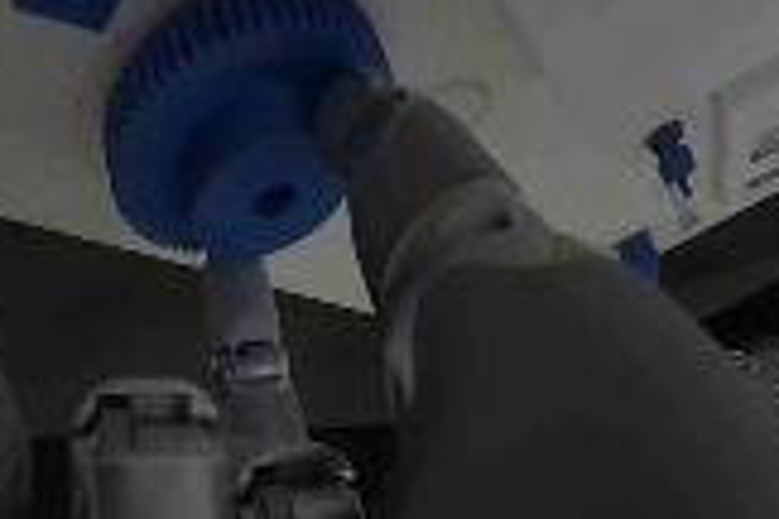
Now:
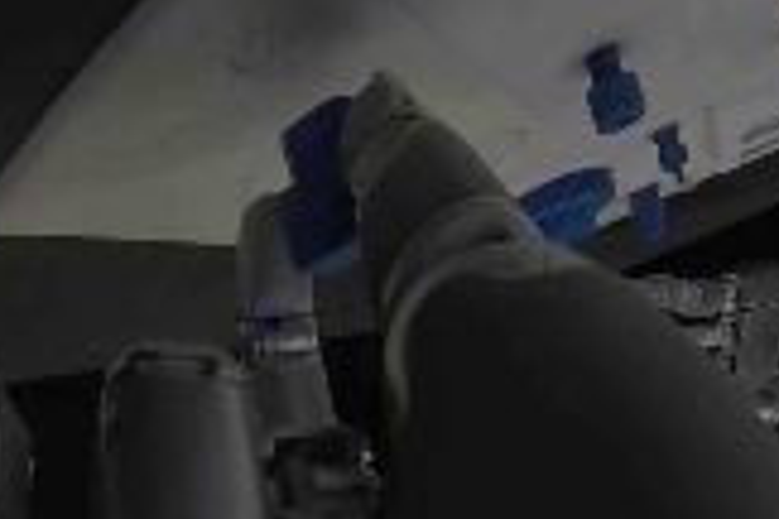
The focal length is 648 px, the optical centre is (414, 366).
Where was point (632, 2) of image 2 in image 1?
out of view
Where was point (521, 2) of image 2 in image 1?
out of view
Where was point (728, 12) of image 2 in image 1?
out of view
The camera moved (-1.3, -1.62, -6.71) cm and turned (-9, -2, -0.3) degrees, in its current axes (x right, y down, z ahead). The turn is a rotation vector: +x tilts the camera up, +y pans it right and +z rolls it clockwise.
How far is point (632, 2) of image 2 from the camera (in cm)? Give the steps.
Match in image 1: out of view, so can't triangulate
Estimated depth: about 12.5 cm
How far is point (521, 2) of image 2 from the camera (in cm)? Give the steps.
Match in image 1: out of view, so can't triangulate
Estimated depth: about 11.4 cm
